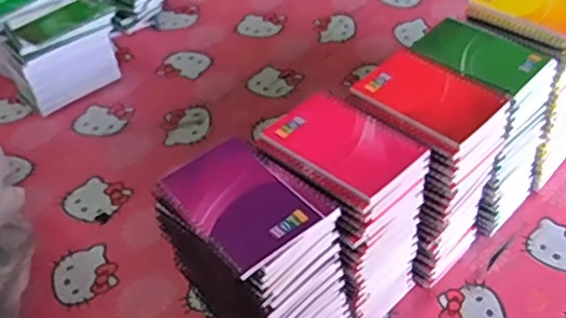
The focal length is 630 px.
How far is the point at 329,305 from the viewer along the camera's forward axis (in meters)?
0.59

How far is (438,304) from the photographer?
693 mm

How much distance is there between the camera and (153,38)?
3.889 ft

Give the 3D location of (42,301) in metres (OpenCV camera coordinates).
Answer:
(-0.279, 0.170, 0.782)

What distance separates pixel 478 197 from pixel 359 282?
0.21 metres

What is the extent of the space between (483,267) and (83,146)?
0.61 metres

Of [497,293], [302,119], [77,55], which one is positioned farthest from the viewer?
[77,55]

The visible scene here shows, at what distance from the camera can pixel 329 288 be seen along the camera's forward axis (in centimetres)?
57.8

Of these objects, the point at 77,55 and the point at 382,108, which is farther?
the point at 77,55

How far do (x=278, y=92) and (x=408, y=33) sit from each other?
0.861 ft

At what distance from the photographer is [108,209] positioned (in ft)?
2.88

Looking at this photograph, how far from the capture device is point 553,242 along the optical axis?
73.3 cm

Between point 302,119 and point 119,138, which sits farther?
point 119,138

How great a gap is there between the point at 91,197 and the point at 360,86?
44.8 cm

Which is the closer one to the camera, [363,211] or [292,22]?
[363,211]

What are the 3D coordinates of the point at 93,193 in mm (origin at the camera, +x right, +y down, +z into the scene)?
(-253, 50, 904)

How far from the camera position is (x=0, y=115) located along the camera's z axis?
1.06 metres

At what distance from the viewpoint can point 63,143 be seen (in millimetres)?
997

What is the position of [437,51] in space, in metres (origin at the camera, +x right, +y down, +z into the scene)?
(0.174, -0.121, 0.695)

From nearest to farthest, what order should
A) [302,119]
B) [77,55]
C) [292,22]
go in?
[302,119]
[77,55]
[292,22]

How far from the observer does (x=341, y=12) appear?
1.17 metres

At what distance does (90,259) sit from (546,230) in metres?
0.57

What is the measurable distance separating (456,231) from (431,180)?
191mm
